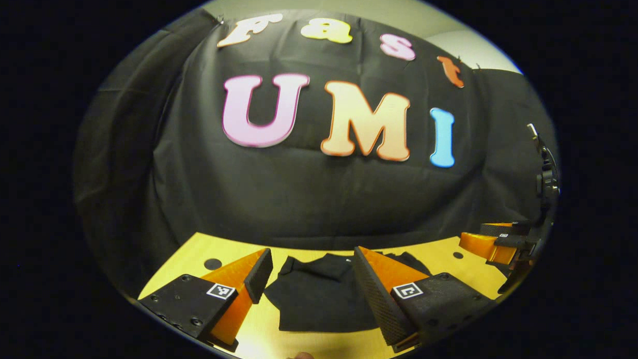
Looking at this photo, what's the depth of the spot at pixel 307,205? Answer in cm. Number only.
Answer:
53.9
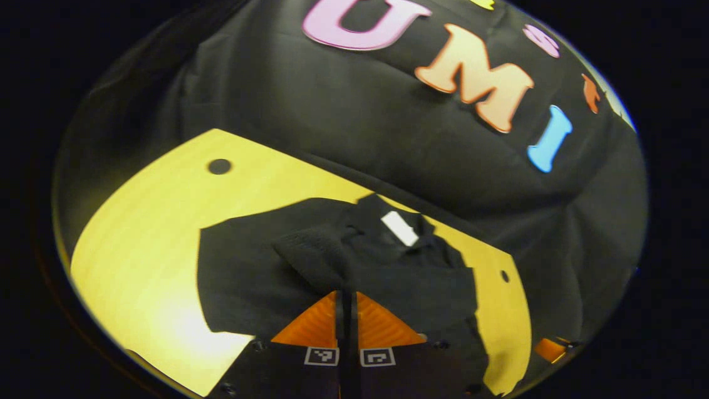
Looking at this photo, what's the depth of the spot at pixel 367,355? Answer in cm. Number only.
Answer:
5.9
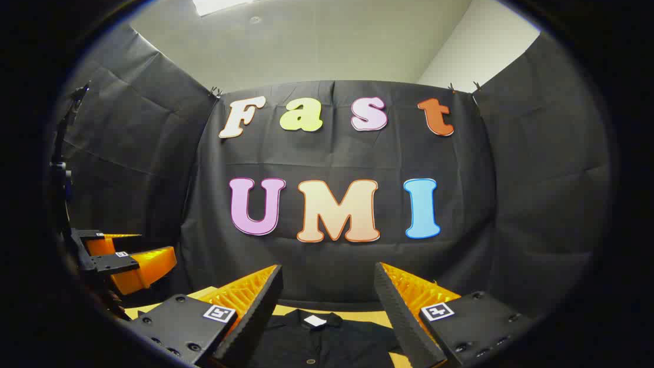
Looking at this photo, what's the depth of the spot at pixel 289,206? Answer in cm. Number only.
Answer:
84.5
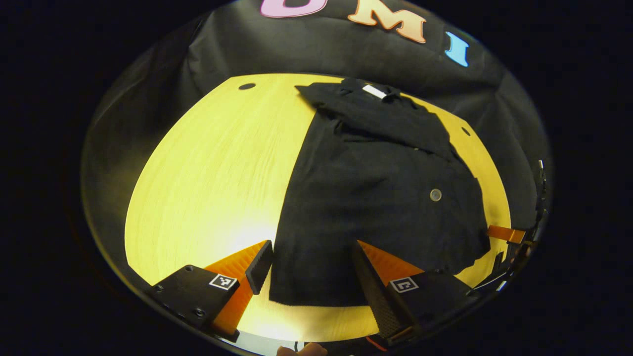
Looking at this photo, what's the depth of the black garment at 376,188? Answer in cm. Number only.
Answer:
18.5
